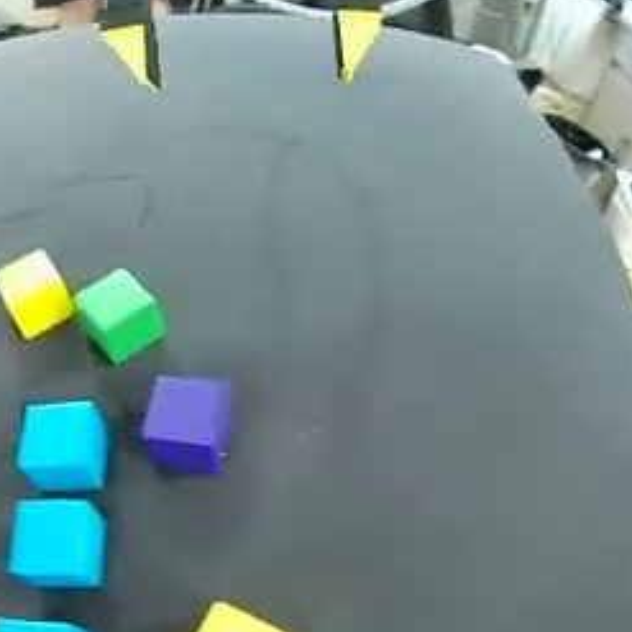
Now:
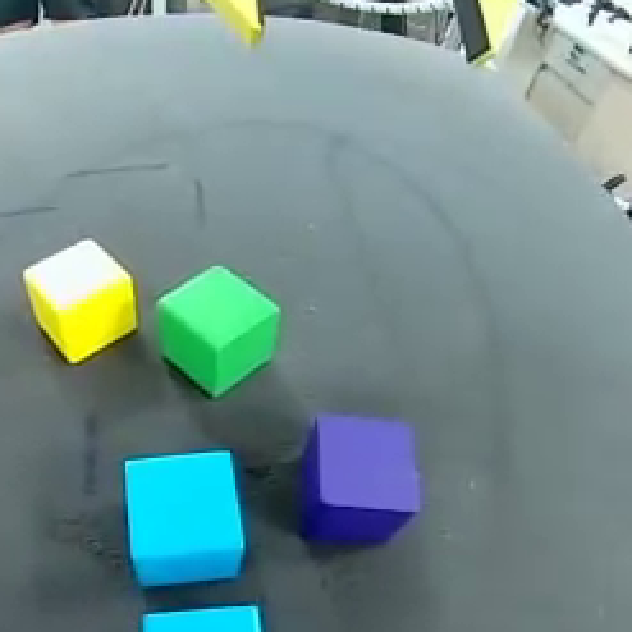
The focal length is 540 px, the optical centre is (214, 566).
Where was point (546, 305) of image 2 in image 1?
[448, 290]
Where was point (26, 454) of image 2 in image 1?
out of view
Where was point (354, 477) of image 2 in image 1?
[171, 419]
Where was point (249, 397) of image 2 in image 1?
[141, 365]
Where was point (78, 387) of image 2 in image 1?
[26, 356]
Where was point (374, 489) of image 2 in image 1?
[183, 428]
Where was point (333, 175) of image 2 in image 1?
[272, 178]
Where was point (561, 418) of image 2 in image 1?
[427, 389]
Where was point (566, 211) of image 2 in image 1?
[517, 204]
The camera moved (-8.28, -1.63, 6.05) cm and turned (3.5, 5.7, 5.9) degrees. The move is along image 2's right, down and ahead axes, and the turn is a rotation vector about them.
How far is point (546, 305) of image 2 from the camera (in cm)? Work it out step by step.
Match in image 1: (448, 290)
Lens distortion: too large to triangulate
Estimated depth ≈ 22.0 cm
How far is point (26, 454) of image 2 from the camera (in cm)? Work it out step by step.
Match in image 1: out of view, so can't triangulate
Estimated depth ≈ 18.1 cm
